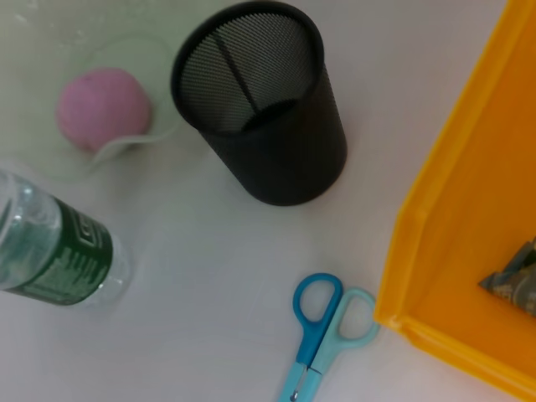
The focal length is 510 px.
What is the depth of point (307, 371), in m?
0.290
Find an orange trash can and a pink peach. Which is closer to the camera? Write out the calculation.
Orange trash can: at (469, 210), depth ≈ 29.9 cm
Pink peach: at (103, 108), depth ≈ 35.2 cm
Compare the depths: 29.9 < 35.2
Closer to the camera: orange trash can
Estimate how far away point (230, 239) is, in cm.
34.1
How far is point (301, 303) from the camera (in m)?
0.311
